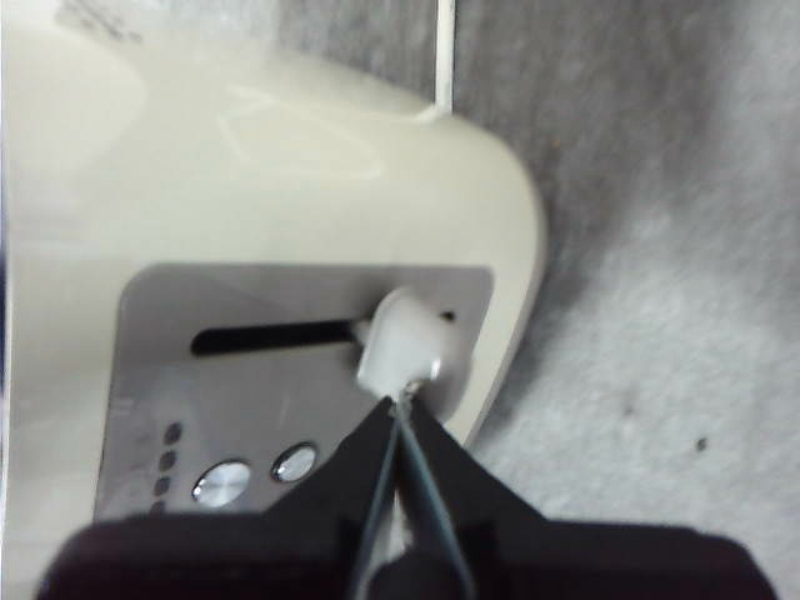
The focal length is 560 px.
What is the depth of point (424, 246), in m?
0.15
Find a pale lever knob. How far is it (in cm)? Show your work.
Location: (403, 344)
Edge pixels: (362, 389), (437, 313)
Span in the image = sqrt((437 - 362)**2 + (389 - 313)**2) = 107 px
Real span ~ 2.7 cm
Distance = focal length * real span / span in the image = 560 * 2.7 / 107 = 14.1 cm
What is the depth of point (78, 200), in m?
0.09
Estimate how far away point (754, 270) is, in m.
0.16
